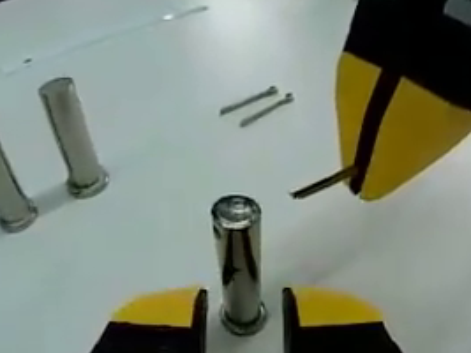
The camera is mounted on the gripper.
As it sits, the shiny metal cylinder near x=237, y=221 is 6.3 centimeters tall.
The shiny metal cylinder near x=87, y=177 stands 6.4 centimeters high.
